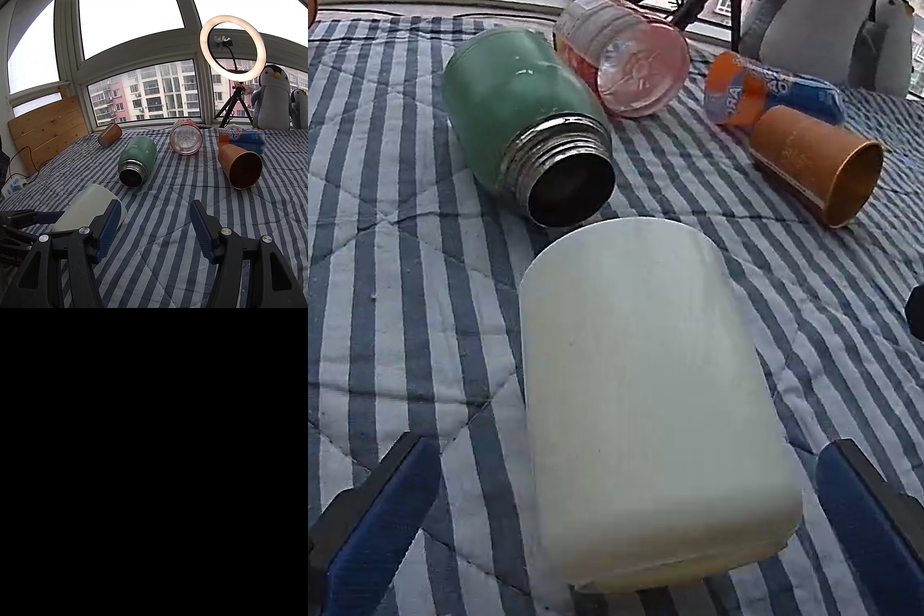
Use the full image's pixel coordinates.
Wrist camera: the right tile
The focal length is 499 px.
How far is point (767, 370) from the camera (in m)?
0.22
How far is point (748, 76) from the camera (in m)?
0.37
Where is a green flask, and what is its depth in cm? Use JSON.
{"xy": [530, 125], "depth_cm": 21.4}
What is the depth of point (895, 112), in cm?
64.2
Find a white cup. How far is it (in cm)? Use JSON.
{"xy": [651, 400], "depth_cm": 10.9}
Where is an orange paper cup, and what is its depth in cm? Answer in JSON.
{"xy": [821, 162], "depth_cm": 30.7}
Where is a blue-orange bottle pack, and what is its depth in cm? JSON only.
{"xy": [769, 89], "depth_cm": 37.8}
